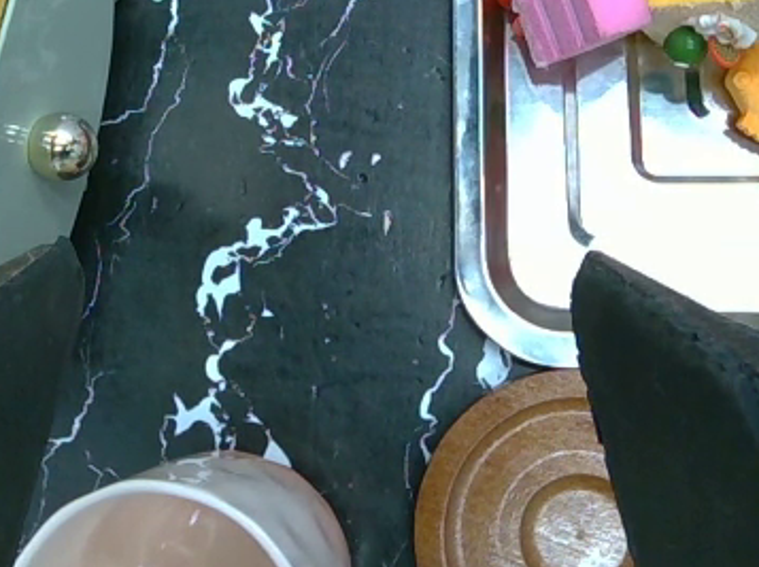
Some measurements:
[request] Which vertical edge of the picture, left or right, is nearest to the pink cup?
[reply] Left.
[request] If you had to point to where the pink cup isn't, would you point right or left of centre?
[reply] Right.
